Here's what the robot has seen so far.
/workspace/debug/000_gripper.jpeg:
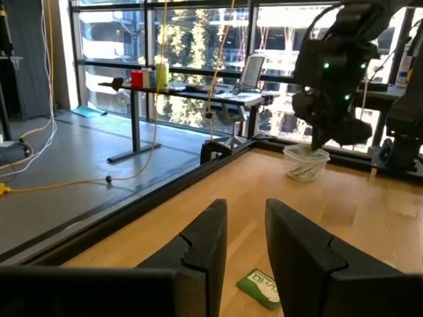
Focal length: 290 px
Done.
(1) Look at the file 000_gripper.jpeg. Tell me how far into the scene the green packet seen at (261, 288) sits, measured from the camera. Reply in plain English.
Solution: Maybe 0.33 m.
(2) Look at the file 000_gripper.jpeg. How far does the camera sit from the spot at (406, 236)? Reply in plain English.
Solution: 0.45 m or so.
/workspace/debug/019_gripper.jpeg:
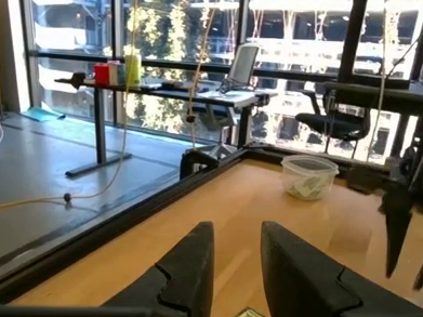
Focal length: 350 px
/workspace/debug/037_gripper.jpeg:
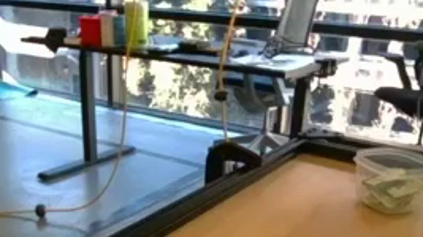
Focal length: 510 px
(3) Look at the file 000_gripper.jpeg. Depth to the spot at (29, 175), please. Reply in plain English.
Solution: About 2.46 m from the camera.
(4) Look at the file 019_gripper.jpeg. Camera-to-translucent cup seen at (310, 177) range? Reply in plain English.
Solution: 0.61 m.
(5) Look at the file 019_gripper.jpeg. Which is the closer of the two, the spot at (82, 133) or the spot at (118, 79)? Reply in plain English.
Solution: The closer one is the spot at (118, 79).
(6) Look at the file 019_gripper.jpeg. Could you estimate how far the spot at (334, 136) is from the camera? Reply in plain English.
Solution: About 2.42 m.
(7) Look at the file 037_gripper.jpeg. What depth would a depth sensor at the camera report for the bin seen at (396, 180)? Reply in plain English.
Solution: Maybe 0.59 m.
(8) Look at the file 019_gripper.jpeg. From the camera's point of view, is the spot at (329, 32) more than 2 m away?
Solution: yep
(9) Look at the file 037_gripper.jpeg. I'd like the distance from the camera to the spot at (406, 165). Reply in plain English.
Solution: Estimated at 0.63 m.
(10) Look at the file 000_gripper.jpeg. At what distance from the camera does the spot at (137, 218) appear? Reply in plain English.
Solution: Its depth is about 0.45 m.
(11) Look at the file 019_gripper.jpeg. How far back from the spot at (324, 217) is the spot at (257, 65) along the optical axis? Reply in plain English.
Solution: The spot at (257, 65) sits 2.68 m further back.
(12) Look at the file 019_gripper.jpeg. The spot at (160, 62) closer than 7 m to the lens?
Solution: yep
